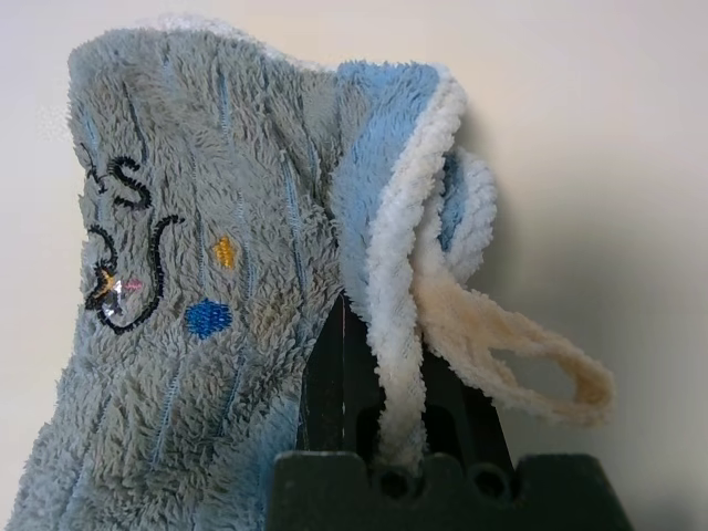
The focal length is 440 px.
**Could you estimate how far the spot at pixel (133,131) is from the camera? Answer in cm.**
Roughly 13.1 cm.

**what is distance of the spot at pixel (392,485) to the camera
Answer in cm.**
6.5 cm, roughly.

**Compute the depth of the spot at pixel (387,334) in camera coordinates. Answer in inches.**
3.3 in, roughly.

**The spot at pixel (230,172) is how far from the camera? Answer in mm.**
125 mm from the camera.

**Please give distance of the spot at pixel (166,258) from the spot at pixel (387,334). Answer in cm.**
roughly 7.2 cm

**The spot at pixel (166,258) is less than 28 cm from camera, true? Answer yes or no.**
Yes.

